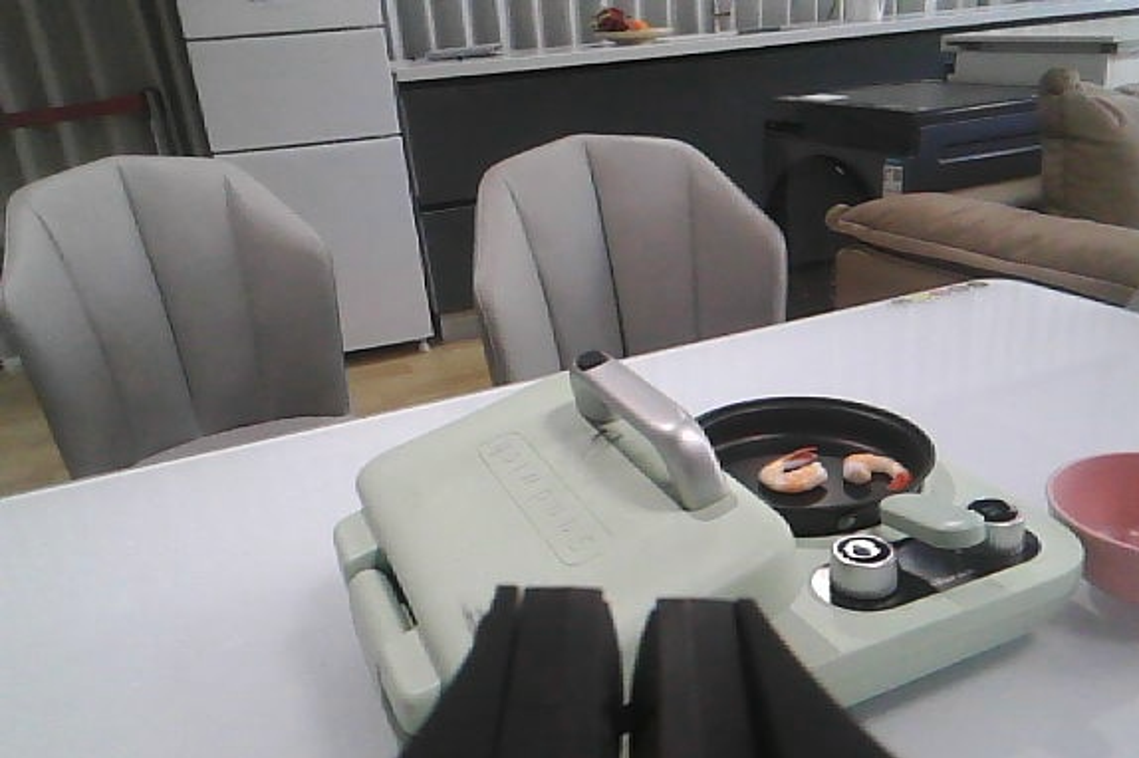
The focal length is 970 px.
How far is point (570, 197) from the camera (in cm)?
146.6
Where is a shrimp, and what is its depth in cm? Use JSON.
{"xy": [796, 471], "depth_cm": 61.4}
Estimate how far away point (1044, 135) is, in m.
1.92
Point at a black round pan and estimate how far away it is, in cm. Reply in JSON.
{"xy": [757, 431], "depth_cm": 68.0}
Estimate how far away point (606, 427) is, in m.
0.54
